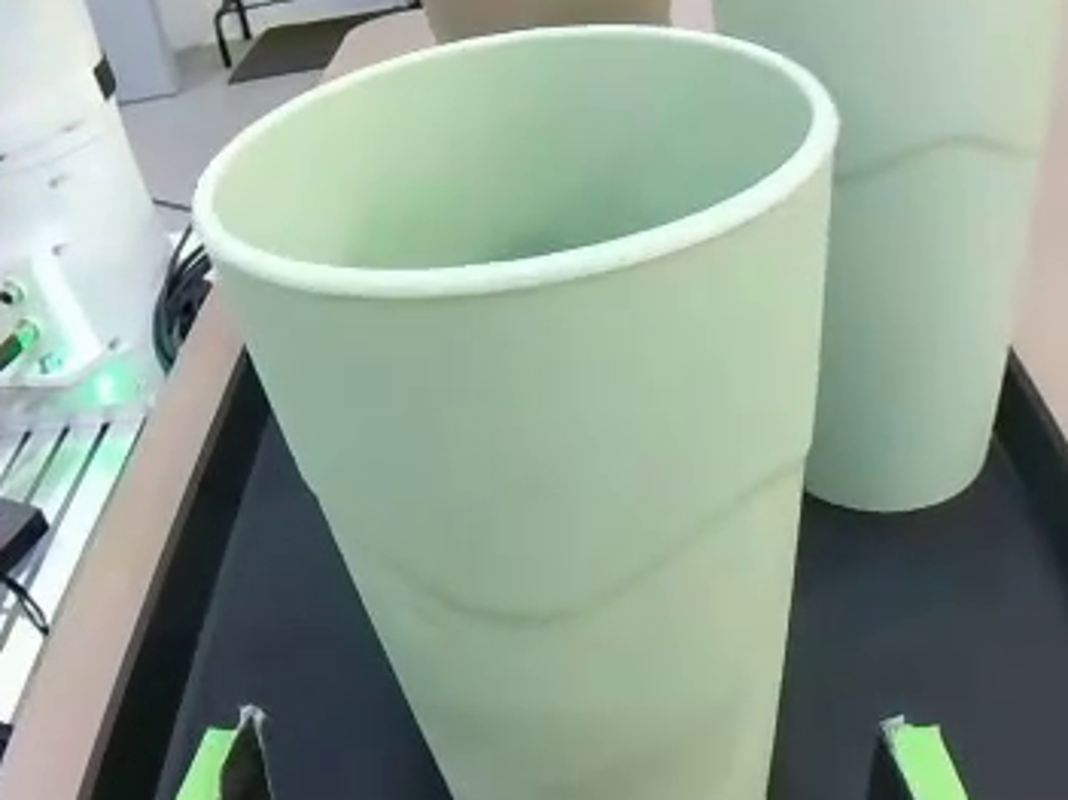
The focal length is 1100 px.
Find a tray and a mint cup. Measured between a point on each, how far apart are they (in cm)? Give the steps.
Tray: pixel (987, 619), depth ≈ 26.1 cm
Mint cup: pixel (622, 317), depth ≈ 11.5 cm
Difference in the image plane ≈ 11.8 cm
Depth difference = 26.1 - 11.5 = 14.6 cm
Total distance = sqrt(difference in the image plane^2 + depth difference^2) = sqrt(11.8^2 + 14.6^2) = 18.8 cm
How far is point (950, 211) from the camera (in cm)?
23.2
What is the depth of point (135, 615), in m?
0.30
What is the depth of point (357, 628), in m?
0.29
